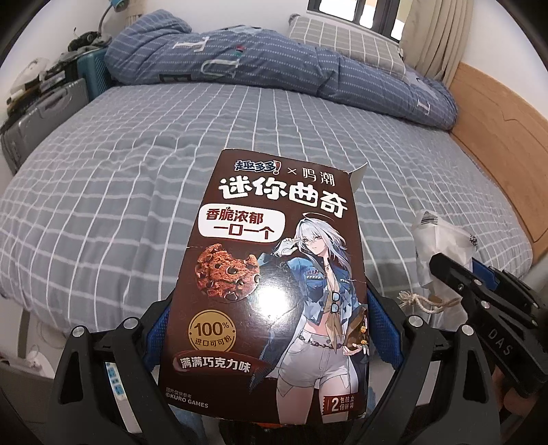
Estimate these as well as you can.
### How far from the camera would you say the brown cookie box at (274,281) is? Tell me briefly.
Somewhere near 8.8 centimeters.

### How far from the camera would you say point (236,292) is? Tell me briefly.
Somewhere near 8.3 centimeters.

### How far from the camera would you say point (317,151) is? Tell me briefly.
Somewhere near 39.7 centimeters.

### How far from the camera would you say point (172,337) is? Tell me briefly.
Somewhere near 7.0 centimeters.

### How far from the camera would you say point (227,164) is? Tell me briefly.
Somewhere near 12.5 centimeters.

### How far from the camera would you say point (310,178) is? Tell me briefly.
Somewhere near 12.9 centimeters.

